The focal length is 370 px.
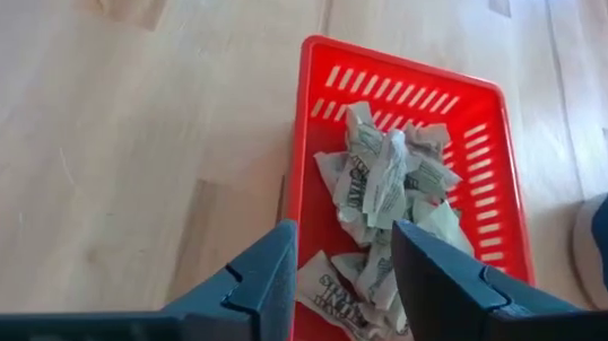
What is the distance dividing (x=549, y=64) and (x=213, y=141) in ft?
0.961

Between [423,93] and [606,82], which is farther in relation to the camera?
[606,82]

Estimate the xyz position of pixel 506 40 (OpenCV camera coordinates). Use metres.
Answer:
(0.170, -0.110, 0.302)

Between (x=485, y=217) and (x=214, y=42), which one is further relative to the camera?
(x=214, y=42)

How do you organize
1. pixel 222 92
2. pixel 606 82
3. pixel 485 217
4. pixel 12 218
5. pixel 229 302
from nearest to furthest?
pixel 229 302, pixel 12 218, pixel 485 217, pixel 222 92, pixel 606 82

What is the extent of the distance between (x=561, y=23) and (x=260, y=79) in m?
0.303

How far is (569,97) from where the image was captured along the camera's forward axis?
0.984ft

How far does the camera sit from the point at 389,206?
0.172m

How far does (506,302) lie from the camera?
0.061m

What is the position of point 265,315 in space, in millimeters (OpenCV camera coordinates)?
(-7, 25, 62)

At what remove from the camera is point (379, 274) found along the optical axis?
0.554 ft

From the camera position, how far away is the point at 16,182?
165mm

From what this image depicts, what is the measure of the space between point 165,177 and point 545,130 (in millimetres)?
274

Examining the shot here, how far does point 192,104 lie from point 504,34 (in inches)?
10.36

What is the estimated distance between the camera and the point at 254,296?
0.063 m

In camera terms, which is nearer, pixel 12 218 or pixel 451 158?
pixel 12 218

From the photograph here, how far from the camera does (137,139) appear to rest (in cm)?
18.7

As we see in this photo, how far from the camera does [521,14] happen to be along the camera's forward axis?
32.2 centimetres

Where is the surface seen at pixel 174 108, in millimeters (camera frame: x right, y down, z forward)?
(-69, -33, 198)

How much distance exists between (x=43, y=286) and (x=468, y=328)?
166 mm

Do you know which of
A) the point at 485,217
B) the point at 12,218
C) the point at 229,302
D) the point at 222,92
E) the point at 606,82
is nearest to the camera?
the point at 229,302

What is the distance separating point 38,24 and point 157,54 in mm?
58

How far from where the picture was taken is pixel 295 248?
0.091m
